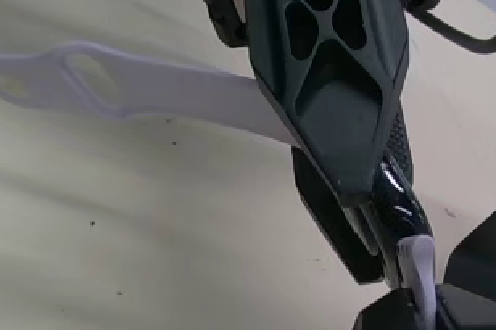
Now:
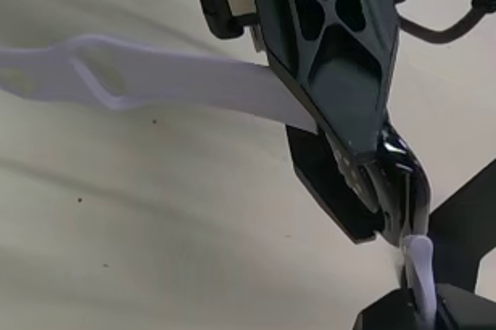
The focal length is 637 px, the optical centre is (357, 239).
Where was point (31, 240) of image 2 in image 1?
[34, 264]
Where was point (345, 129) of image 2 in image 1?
moved
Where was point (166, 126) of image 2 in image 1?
[185, 145]
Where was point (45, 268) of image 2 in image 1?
[48, 293]
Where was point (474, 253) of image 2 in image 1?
out of view
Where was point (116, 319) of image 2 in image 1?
out of view
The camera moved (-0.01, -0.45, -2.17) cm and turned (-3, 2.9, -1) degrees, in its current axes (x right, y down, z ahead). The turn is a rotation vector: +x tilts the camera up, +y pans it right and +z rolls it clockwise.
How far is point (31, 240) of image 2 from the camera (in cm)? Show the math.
Match in image 1: (34, 264)
Lens distortion: small
With the camera's turn undone = (34, 264) rotated by (3, -2.9, 1) degrees = (-8, 225)
Parallax in x = -8 - 31 = -39 px
Pixels from centre = -8 - 357 = -365 px
Depth = (focal length * move right - pixels from centre * move ahead) / parallax = (637 * (-0.01) - (-365) * (-2.17)) / (-39) = (-6.37 - 792.05) / (-39) = -798.42 / (-39) = 20.5 cm
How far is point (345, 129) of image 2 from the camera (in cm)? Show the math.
Match in image 1: it moved, so can't triangulate
Estimated depth ~ 12.1 cm
